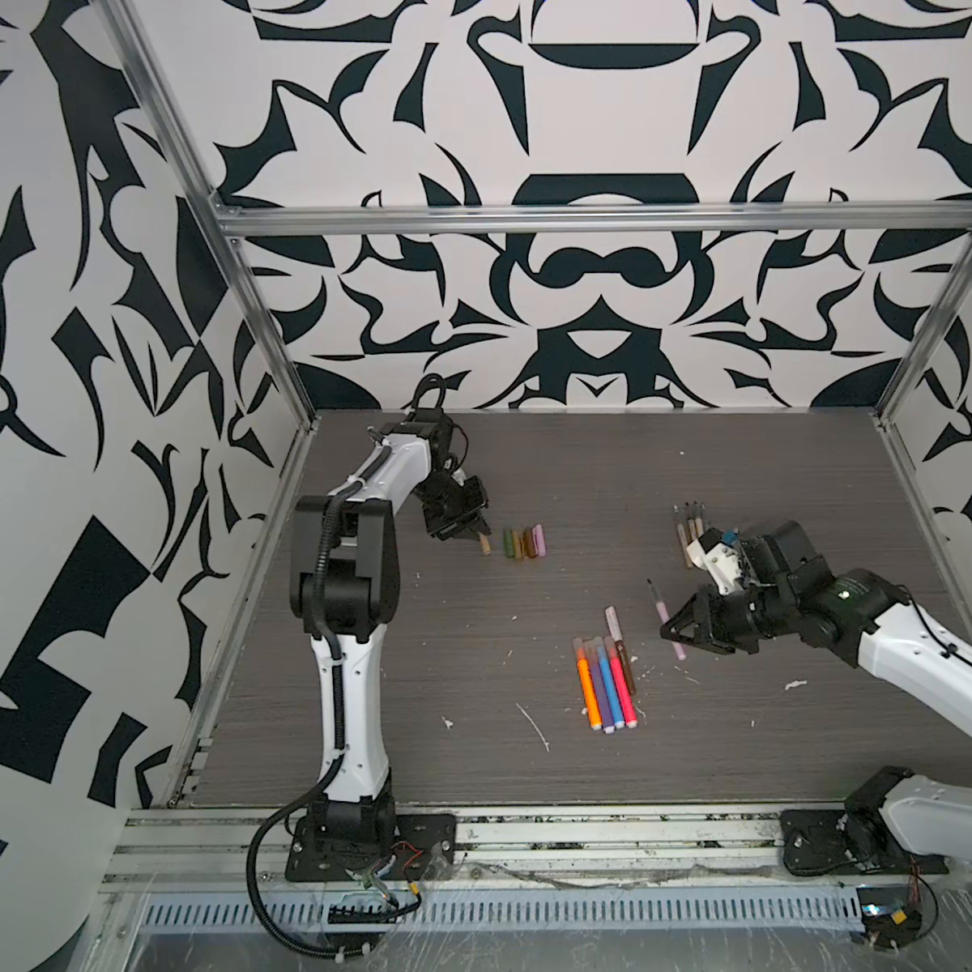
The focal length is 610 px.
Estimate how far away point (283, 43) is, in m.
0.78
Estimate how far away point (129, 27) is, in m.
0.75
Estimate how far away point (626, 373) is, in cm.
121.8
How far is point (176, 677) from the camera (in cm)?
89.6
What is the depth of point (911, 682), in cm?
52.6
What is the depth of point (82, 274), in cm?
70.9
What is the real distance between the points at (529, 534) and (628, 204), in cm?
55.0
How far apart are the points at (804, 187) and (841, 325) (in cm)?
28.9
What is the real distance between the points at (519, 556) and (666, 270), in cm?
54.2
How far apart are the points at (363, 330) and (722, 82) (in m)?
0.71
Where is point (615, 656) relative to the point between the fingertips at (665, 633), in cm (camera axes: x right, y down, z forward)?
-5.5, 6.6, 12.6
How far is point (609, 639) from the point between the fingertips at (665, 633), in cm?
16.4
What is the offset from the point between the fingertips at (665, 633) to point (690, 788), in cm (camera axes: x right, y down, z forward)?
3.6, 20.6, 2.1
